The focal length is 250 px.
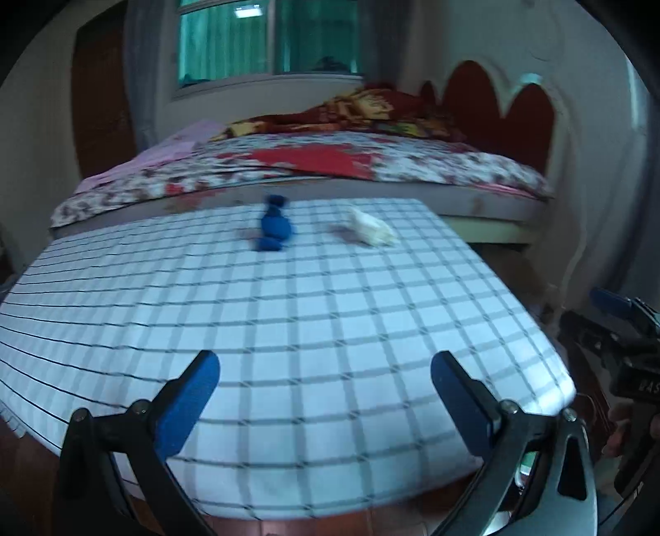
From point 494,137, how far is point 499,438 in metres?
1.403

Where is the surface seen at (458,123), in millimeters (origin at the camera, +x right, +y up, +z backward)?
(832, 956, -1146)

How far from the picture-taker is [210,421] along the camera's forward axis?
175mm

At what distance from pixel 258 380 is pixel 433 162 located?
2.280 feet

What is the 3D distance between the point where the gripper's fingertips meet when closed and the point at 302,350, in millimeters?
114

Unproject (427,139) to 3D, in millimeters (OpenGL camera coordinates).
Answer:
(577, 770, -1133)

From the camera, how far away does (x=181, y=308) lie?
282 mm

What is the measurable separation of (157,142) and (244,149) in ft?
5.150

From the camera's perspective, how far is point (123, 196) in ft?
1.690

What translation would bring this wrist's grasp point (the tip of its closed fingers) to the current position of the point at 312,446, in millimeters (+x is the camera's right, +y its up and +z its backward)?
(-7, -92, -33)

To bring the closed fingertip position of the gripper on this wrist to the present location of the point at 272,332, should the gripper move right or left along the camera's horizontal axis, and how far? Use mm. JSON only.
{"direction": "left", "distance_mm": 51}

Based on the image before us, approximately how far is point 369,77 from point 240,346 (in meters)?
2.105

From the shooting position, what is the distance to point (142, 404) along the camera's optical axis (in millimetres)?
63

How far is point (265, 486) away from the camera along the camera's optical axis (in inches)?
5.34

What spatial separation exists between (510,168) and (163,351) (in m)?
1.037

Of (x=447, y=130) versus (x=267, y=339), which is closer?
(x=267, y=339)

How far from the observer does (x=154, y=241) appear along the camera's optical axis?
0.421 m

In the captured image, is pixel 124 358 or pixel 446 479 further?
pixel 124 358

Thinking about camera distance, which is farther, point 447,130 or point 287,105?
point 287,105

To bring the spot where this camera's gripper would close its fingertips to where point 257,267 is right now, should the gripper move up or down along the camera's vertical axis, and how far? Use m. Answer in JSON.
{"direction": "up", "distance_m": 0.053}

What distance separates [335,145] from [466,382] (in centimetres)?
75.7

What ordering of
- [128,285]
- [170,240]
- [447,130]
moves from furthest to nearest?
1. [447,130]
2. [170,240]
3. [128,285]

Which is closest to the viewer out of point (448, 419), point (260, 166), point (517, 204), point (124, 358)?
point (448, 419)

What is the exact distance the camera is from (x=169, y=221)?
490 millimetres

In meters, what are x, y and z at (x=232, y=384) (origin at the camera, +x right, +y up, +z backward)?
(-0.082, -0.094, -0.207)

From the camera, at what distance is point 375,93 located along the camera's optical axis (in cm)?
123.3

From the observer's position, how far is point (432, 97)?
4.382 feet
